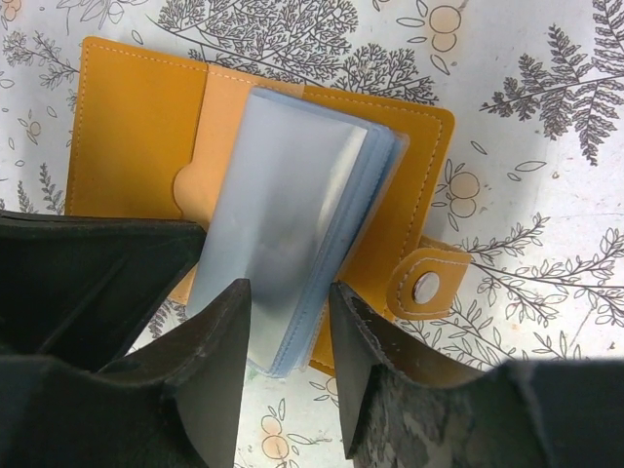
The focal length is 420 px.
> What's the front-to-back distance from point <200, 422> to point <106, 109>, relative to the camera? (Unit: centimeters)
10.9 cm
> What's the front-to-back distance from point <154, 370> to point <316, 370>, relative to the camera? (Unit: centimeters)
10.6 cm
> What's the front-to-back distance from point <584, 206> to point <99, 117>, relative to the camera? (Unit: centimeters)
3.5 cm
